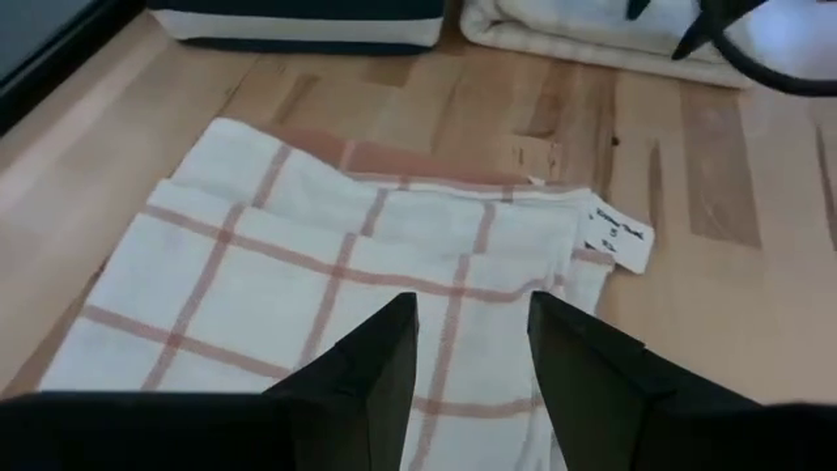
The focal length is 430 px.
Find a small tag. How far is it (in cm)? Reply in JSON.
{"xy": [619, 241], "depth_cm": 26.6}
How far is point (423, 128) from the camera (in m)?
0.31
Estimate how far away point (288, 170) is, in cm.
28.3
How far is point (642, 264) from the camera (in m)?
0.26
